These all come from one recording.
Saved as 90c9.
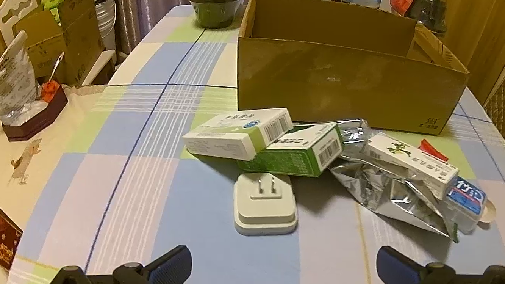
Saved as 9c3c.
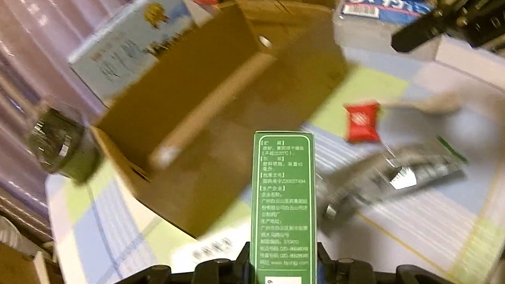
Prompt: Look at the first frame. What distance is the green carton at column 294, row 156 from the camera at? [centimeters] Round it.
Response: 26 cm from the camera.

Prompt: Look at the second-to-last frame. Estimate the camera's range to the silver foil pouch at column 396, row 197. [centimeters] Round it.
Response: 28 cm or so.

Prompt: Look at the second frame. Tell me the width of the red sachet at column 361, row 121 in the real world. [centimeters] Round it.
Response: Maybe 4 cm.

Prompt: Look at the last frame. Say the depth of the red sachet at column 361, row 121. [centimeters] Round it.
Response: The camera is 35 cm from the red sachet at column 361, row 121.

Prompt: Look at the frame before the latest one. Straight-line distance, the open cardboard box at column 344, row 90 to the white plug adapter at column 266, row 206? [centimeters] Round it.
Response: Just about 19 cm.

